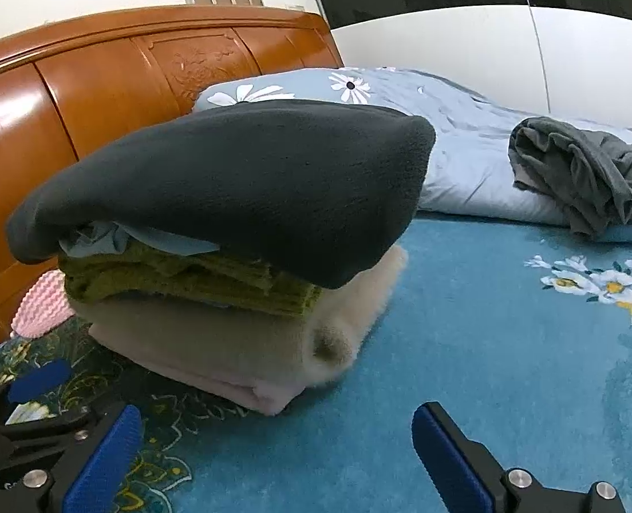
The point at <249, 294> has a depth from the camera of 21 centimeters.
The beige-pink fleece near <230, 344> has a depth from the camera of 23 centimeters.
The dark grey fleece near <242, 177> has a depth from the camera of 14 centimeters.
